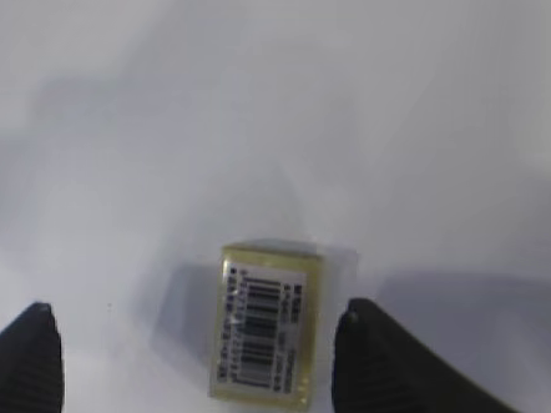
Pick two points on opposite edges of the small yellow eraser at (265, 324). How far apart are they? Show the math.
Physical size ≈ 2.0 cm
Edge pixels: (215, 320), (317, 329)
Size in pixels = sqrt((317 - 215)^2 + (329 - 320)^2) = 102 px
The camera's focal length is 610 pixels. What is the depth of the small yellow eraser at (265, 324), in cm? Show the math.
Depth = focal length * physical size / size in pixels = 610 * 2.0 / 102 = 12.0 cm
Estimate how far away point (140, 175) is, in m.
0.143
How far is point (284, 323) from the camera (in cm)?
12.2
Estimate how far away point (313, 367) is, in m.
0.136
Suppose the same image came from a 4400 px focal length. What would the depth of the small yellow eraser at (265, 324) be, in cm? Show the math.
Depth = focal length * physical size / size in pixels = 4400 * 2.0 / 102 = 86.3 cm
